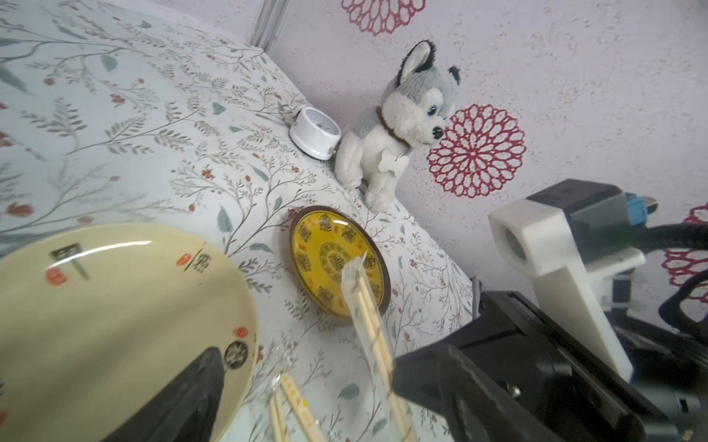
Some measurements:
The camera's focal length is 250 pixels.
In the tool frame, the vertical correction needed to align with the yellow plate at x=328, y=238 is 3 in down.
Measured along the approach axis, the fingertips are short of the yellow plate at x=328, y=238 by 9 in.
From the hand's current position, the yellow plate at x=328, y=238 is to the left.
